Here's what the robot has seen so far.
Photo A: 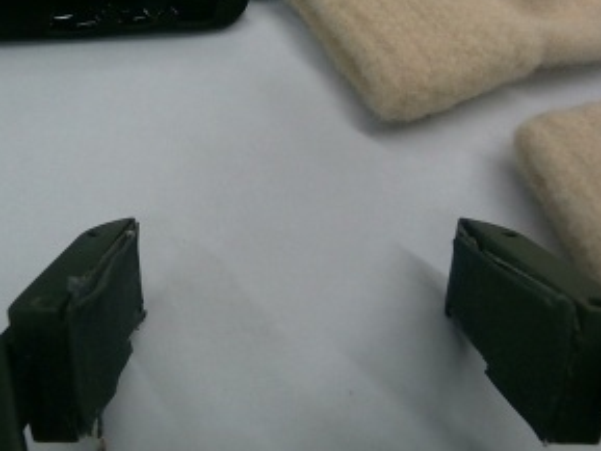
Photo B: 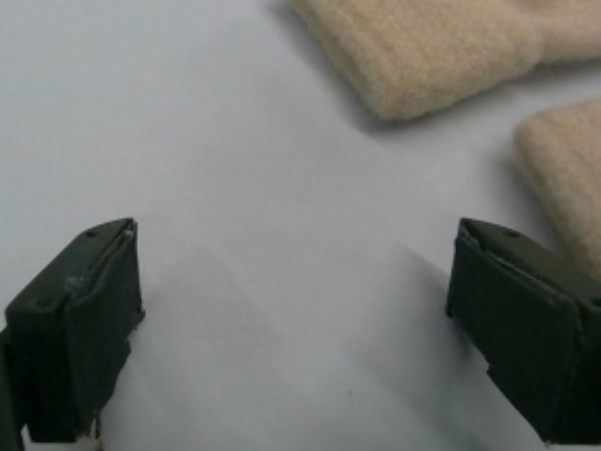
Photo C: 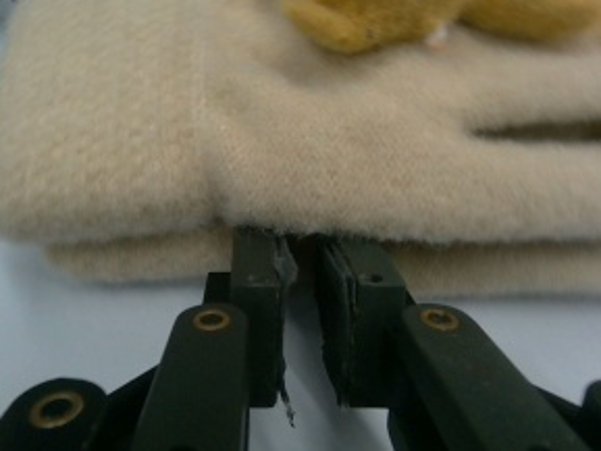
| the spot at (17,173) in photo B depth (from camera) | 5 inches |
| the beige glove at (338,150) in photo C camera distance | 3 inches |
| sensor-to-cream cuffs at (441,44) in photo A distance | 5 inches |
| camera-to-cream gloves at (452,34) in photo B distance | 5 inches |
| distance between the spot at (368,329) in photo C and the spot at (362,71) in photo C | 2 inches |
